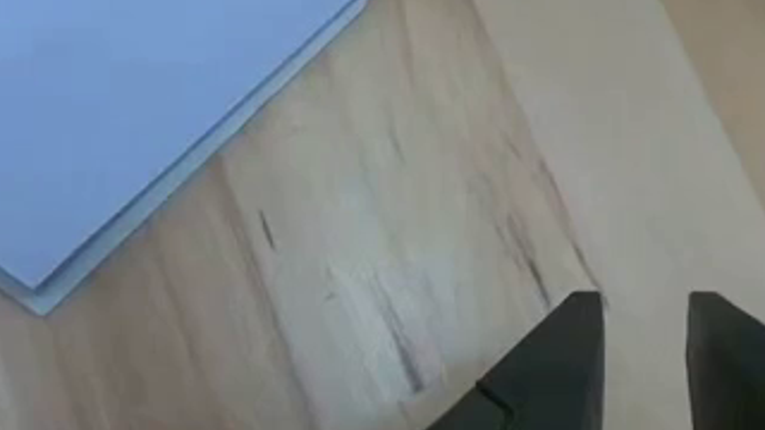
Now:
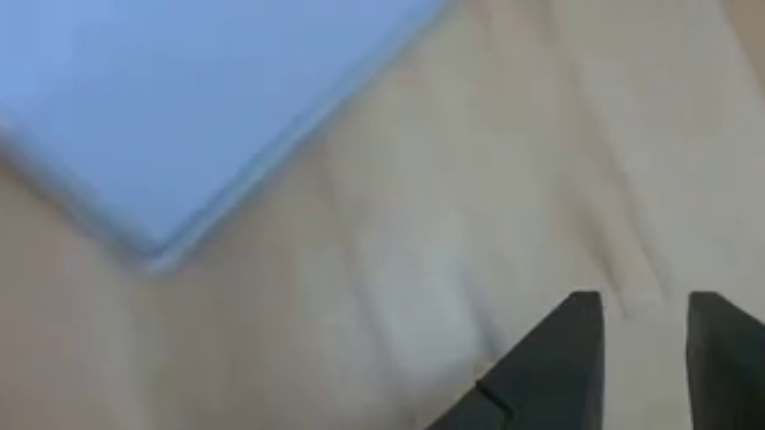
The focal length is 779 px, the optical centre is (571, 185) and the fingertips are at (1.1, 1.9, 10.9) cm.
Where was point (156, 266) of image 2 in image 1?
[35, 304]
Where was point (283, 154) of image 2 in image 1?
[184, 178]
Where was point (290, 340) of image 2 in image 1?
[190, 374]
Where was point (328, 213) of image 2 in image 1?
[235, 238]
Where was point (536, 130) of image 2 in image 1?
[460, 138]
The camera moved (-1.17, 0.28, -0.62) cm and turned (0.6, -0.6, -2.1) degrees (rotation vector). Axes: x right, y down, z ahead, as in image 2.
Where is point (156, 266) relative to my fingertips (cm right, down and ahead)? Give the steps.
In image 1: (35, 304)
Lens distortion: small
Without the rotation = (35, 304) rotated by (-0.6, 0.6, 2.1) degrees = (42, 292)
Parallax in x = 42 - 156 = -114 px
Pixels from centre = 42 - 571 = -529 px
Depth = (focal length * move right - pixels from centre * move ahead) / parallax = (779 * (-1.17) - (-529) * (-0.62)) / (-114) = (-911.43 - 327.98) / (-114) = -1239.41 / (-114) = 10.9 cm
Right of the camera = (x - centre x) * depth / focal length = (156 - 571) * 10.9 / 779 = -5.8 cm
Down from the camera = (y - centre y) * depth / focal length = (266 - 185) * 10.9 / 779 = 1.1 cm
From the fingertips = (right, down, depth) - fingertips = (-5.8, 1.1, 10.9) - (1.1, 1.9, 10.9) = (-6.9, -0.8, 0.0) cm
Between the fingers? no
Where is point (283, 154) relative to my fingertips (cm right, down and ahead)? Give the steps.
In image 1: (184, 178)
Lens distortion: small
Without the rotation = (184, 178) rotated by (-0.6, 0.6, 2.1) degrees = (195, 172)
Parallax in x = 195 - 283 = -88 px
Pixels from centre = 195 - 571 = -376 px
Depth = (focal length * move right - pixels from centre * move ahead) / parallax = (779 * (-1.17) - (-376) * (-0.62)) / (-88) = (-911.43 - 233.12) / (-88) = -1144.55 / (-88) = 13.0 cm
Right of the camera = (x - centre x) * depth / focal length = (283 - 571) * 13.0 / 779 = -4.8 cm
Down from the camera = (y - centre y) * depth / focal length = (154 - 185) * 13.0 / 779 = -0.5 cm
From the fingertips = (right, down, depth) - fingertips = (-4.8, -0.5, 13.0) - (1.1, 1.9, 10.9) = (-5.9, -2.4, 2.1) cm
Between the fingers? no
